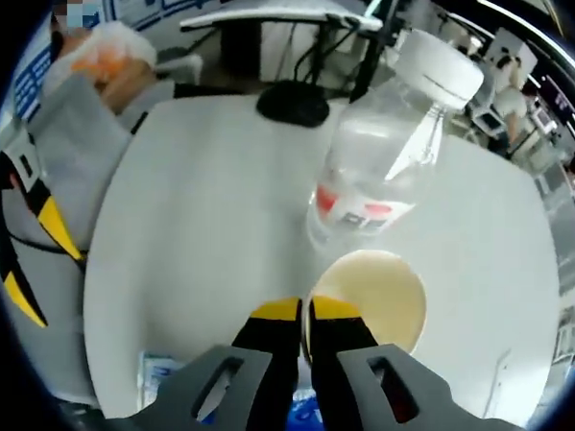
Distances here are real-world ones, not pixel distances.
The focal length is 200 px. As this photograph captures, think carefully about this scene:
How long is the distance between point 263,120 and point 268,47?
1472 millimetres

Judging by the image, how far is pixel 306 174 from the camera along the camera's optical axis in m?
0.214

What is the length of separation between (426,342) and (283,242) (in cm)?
18.6

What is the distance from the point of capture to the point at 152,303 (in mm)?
146

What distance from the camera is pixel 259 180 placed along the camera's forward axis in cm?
20.7

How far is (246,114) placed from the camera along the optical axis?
0.250 meters

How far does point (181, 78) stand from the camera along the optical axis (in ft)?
2.085

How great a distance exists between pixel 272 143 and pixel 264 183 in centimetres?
5.8

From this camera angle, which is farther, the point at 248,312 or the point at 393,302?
the point at 248,312

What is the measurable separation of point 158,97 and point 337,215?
2.362 feet

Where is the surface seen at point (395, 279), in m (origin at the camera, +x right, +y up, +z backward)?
(0.063, -0.039, -0.106)

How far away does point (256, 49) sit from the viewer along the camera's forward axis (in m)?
1.280

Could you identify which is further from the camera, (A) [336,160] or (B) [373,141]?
(A) [336,160]

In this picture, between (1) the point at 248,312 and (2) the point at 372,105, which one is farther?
(1) the point at 248,312

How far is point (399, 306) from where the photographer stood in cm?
10.2

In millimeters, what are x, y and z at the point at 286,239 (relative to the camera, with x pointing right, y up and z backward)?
(-1, -22, -183)

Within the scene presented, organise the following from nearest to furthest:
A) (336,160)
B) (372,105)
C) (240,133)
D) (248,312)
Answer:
(372,105)
(336,160)
(248,312)
(240,133)

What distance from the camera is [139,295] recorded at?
147 millimetres

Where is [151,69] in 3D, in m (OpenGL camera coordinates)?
(-0.509, 0.516, -0.469)

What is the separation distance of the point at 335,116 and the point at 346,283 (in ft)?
0.781

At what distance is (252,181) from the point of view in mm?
206

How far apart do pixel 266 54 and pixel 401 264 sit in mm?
1712

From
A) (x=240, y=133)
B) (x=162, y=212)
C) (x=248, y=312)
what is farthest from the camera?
(x=240, y=133)
